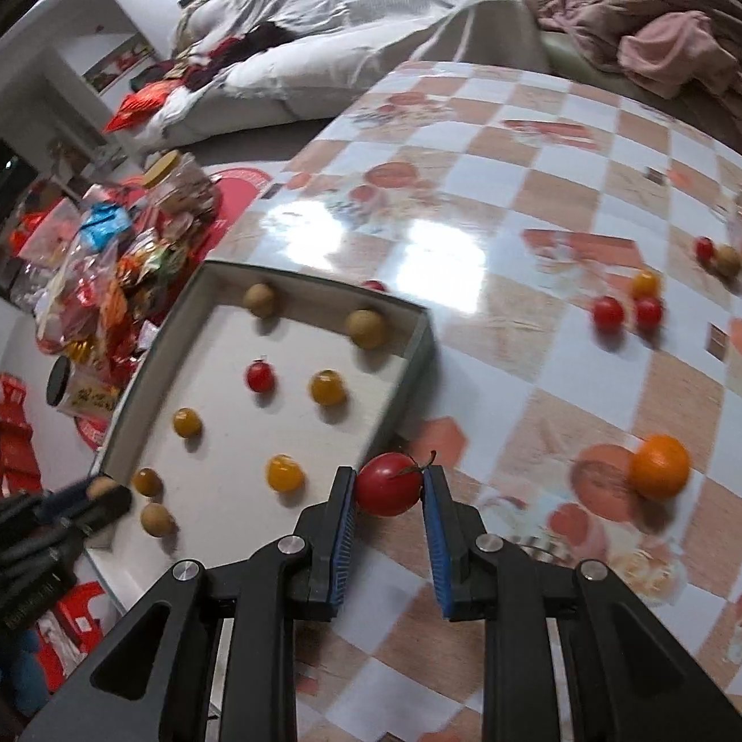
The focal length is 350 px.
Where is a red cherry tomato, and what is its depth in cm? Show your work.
Position in the image: (388, 485)
Edge pixels: (388, 452), (388, 516)
Size in the image = 516 - 452 = 64 px
Physical size ≈ 2.2 cm
Depth = focal length * physical size / size in the image = 350 * 2.2 / 64 = 12.0 cm
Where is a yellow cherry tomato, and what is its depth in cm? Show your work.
Position in the image: (283, 472)
Edge pixels: (269, 460), (296, 488)
Size in the image = sqrt((296 - 269)^2 + (488 - 460)^2) = 39 px
Physical size ≈ 2.3 cm
Depth = focal length * physical size / size in the image = 350 * 2.3 / 39 = 20.6 cm
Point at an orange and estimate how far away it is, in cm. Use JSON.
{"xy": [660, 464], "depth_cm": 13.4}
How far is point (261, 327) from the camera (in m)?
0.255
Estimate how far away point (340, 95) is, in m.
0.884
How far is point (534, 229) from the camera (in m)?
0.224
